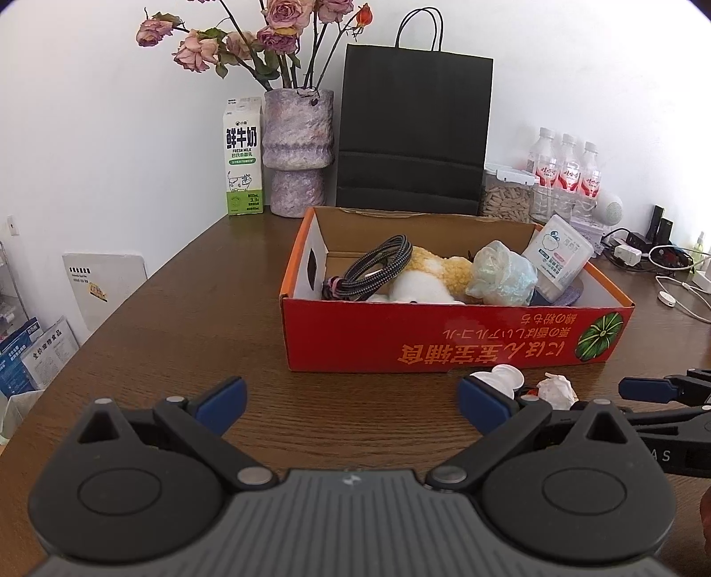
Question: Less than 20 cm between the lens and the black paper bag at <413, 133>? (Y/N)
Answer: N.

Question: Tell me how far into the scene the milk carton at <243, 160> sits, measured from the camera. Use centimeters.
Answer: 56.3

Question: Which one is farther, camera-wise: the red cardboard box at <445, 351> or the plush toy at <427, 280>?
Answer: plush toy

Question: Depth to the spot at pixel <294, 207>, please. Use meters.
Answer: 0.592

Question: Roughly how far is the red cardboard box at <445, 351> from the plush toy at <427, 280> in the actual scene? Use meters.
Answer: 0.072

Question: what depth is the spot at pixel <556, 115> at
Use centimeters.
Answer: 53.1

